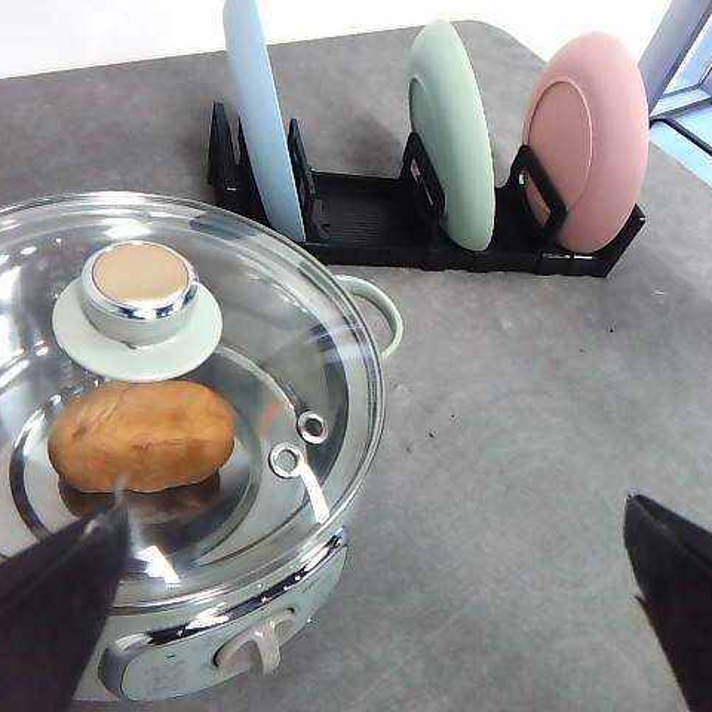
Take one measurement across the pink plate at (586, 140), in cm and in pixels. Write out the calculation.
Real span ≈ 19.6 cm
Edges: (586, 34), (586, 252)
Span in the image = 252 - 34 = 218 px
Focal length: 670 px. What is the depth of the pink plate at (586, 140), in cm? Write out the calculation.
Depth = focal length * real span / span in the image = 670 * 19.6 / 218 = 60.2 cm
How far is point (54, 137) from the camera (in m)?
0.631
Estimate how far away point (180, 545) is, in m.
0.387
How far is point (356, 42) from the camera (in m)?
0.931
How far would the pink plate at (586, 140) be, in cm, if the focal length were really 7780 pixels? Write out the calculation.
Depth = focal length * real span / span in the image = 7780 * 19.6 / 218 = 699.5 cm
